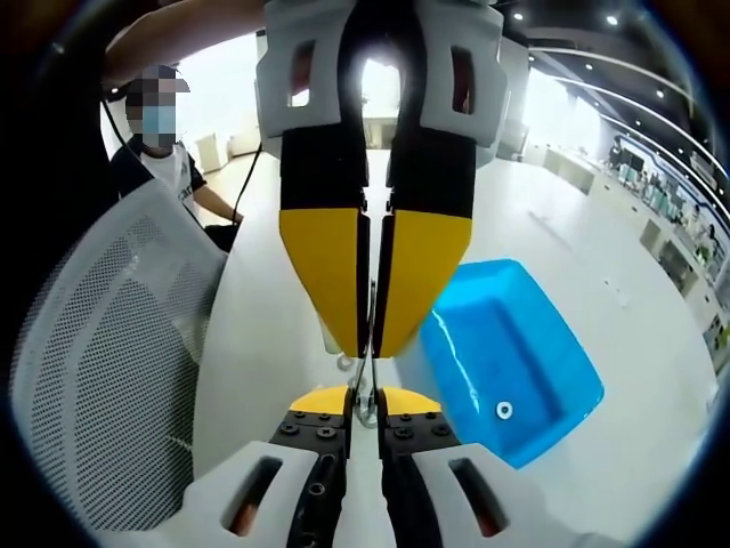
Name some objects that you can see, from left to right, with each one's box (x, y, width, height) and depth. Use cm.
white ring: [336, 354, 19, 17], 19.3 cm
blue plastic tray: [421, 260, 184, 208], 17.2 cm
white ring: [496, 401, 17, 19], 15.2 cm

